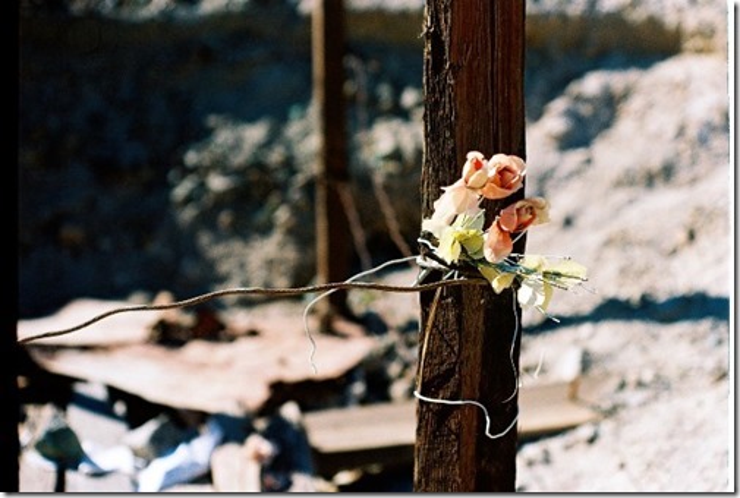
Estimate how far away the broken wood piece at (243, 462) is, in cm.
321.9
